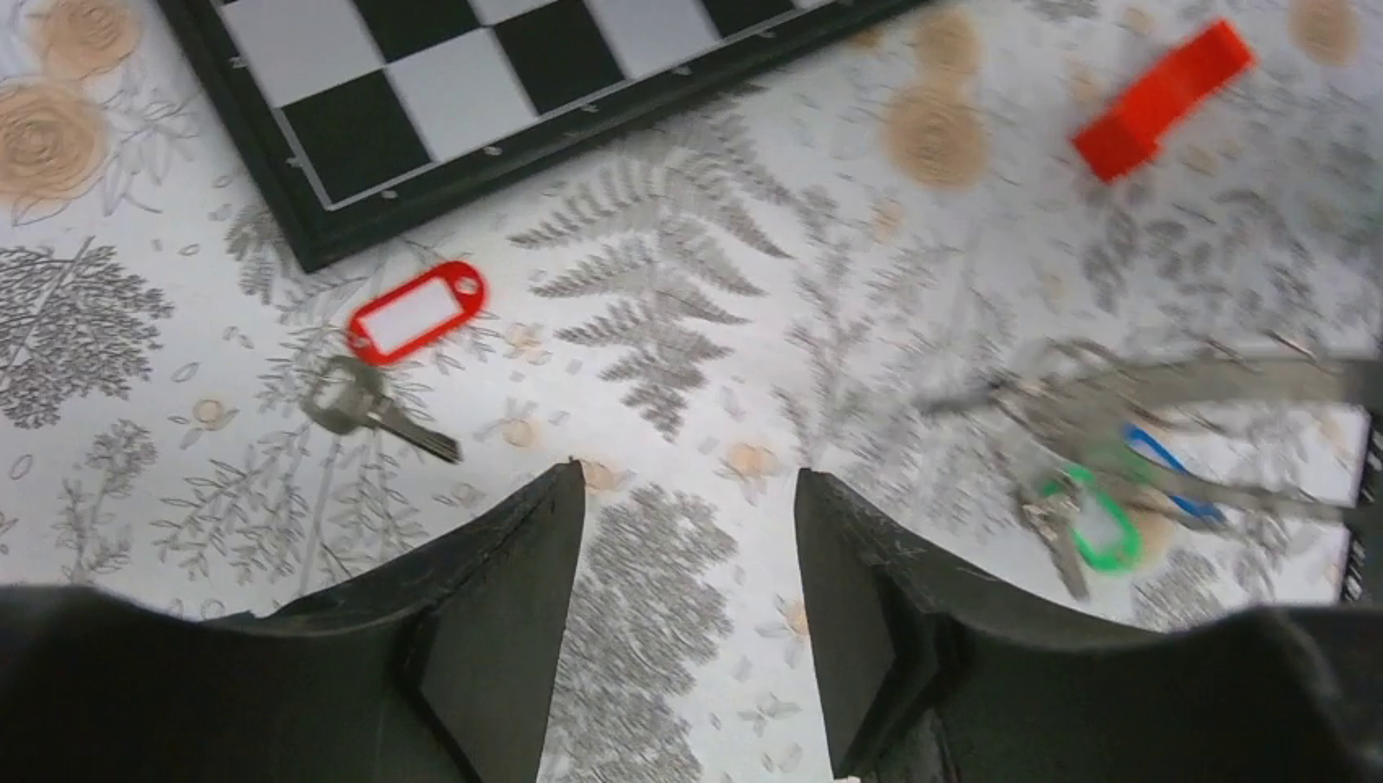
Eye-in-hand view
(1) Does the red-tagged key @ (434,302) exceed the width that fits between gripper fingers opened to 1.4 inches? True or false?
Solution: false
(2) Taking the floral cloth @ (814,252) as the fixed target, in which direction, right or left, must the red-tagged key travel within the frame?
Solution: right
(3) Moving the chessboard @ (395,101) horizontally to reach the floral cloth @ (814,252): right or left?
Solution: right
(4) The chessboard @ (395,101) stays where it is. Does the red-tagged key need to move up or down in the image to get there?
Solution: up
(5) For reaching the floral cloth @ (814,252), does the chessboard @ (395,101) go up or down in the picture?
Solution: down
